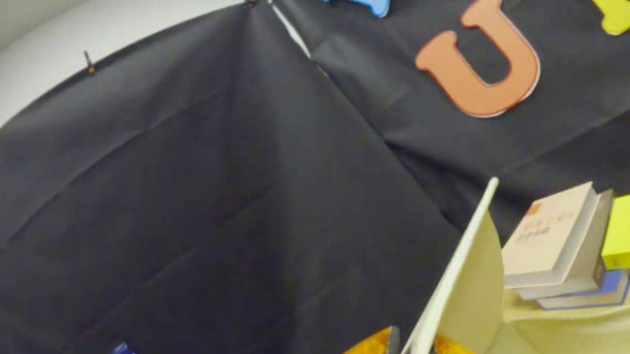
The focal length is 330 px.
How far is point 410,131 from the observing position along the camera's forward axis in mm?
1006

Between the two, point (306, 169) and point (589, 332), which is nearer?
point (589, 332)

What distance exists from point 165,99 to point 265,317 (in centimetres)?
82.4

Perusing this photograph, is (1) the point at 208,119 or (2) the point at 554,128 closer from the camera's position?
(2) the point at 554,128

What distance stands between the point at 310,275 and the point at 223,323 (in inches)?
13.25

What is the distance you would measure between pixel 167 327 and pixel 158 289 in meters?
0.14

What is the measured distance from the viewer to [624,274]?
33.1cm

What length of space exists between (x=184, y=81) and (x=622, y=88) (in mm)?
1240

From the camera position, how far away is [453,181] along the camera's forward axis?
100.3 centimetres

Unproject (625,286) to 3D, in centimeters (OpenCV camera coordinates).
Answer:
(46.5, 21.0, 32.2)

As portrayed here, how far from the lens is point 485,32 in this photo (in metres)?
0.68

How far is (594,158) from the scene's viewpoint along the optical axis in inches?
23.71

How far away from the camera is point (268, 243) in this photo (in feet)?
3.18

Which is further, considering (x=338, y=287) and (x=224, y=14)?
(x=224, y=14)

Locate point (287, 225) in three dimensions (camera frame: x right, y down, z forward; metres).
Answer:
(-0.087, 0.163, 0.988)

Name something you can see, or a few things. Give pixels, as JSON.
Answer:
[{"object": "upright lid", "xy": [465, 287]}]

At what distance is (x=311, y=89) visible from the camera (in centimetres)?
109.2

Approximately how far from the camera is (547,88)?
627 mm
